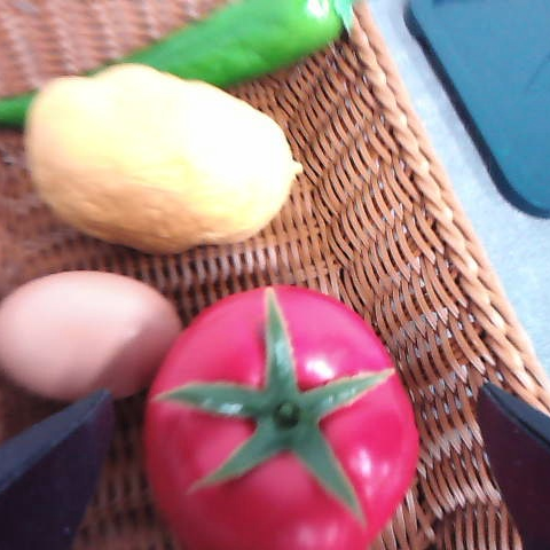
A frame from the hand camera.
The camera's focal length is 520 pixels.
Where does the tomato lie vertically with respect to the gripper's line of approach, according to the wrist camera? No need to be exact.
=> down by 0.01 m
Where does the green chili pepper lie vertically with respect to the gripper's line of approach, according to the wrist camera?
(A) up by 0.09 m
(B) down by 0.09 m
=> (A)
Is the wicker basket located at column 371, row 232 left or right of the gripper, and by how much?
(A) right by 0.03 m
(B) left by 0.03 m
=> (A)
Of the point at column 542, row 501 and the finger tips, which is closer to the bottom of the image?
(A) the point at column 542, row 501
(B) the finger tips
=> (A)
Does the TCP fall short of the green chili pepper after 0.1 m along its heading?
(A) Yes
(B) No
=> (A)
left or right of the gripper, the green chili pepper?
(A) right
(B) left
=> (B)
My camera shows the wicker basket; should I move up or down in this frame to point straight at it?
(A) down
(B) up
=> (B)
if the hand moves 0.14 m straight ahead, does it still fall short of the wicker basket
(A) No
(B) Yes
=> (A)
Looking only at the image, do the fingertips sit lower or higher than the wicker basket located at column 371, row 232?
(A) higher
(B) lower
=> (B)
